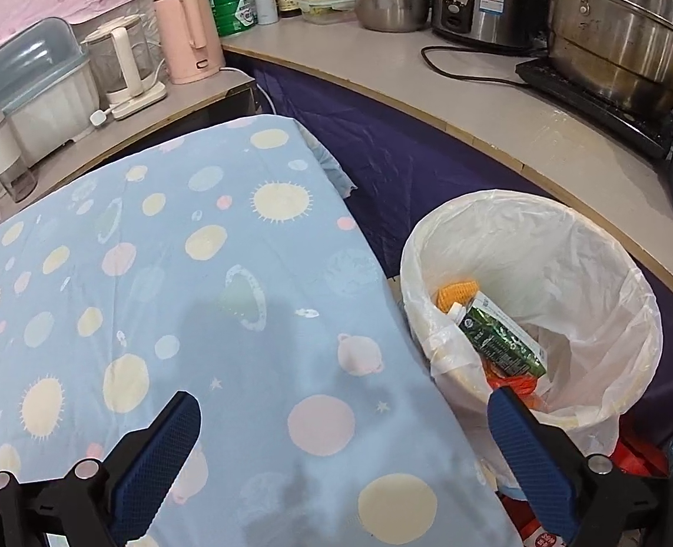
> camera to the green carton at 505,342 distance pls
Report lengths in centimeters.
36.1 cm
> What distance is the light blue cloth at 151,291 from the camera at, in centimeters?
32.1 cm
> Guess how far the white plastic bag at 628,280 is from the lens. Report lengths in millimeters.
273 mm
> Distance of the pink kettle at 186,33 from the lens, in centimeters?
64.1 cm
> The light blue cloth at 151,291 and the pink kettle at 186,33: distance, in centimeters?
66.9 cm
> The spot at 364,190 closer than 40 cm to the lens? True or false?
false
